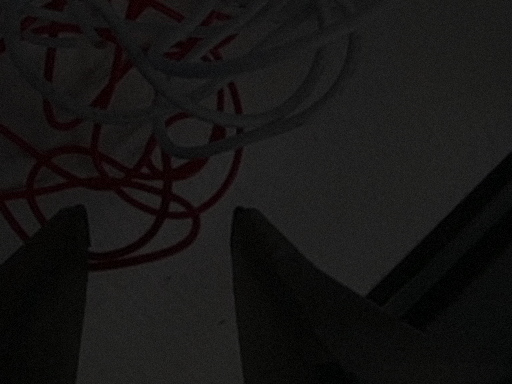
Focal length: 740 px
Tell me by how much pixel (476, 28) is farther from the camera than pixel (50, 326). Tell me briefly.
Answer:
0.147 metres.
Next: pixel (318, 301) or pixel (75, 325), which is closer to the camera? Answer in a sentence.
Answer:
Pixel (318, 301) is in front.
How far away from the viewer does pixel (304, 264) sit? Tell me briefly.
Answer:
Approximately 0.113 metres.
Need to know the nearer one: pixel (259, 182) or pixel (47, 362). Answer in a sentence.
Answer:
Pixel (47, 362) is nearer the lens.
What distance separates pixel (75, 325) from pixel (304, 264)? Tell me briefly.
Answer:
approx 0.044 metres
